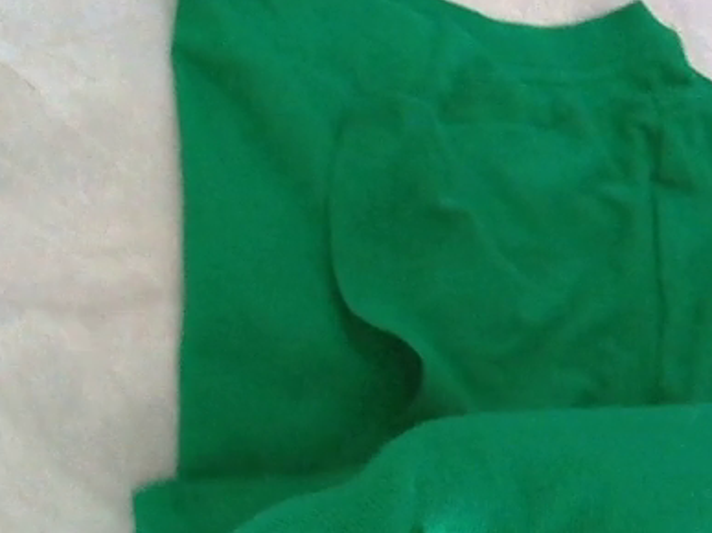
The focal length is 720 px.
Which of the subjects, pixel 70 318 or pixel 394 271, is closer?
pixel 70 318

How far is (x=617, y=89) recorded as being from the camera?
1.032 ft

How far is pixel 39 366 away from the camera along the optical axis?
0.208 meters

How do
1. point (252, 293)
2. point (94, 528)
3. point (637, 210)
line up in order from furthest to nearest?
point (637, 210) > point (252, 293) > point (94, 528)

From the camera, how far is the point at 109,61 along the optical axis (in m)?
0.231

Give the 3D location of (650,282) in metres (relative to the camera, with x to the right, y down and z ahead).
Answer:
(0.126, 0.007, 0.302)

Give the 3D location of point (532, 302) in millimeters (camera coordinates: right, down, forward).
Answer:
(68, 14, 275)

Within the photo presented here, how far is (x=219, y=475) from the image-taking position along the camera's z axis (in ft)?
0.720

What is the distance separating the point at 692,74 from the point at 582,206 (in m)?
0.101

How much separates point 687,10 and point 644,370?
0.178 metres

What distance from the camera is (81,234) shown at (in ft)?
0.719

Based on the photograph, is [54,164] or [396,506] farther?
[54,164]

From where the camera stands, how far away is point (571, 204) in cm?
29.2

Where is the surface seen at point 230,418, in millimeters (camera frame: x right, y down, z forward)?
(-39, 47, 223)

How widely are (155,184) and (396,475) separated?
0.168 meters

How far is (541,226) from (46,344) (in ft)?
0.596

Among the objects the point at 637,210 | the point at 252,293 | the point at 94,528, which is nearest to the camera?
the point at 94,528

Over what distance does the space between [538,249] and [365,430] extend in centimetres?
10.1

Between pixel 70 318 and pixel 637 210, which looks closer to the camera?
pixel 70 318

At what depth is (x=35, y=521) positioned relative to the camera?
0.660 feet

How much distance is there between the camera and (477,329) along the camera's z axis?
0.857ft

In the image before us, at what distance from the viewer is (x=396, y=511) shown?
81 mm

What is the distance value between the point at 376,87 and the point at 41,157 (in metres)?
0.114
